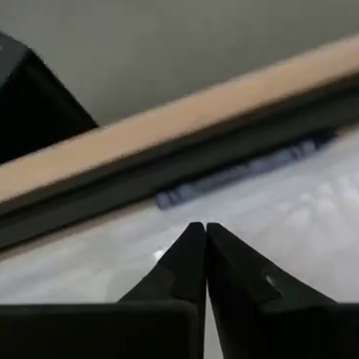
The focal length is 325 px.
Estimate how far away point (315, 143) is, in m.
0.168
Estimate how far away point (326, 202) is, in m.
0.161
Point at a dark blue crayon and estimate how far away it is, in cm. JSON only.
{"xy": [246, 172], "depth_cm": 17.0}
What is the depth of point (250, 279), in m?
0.067
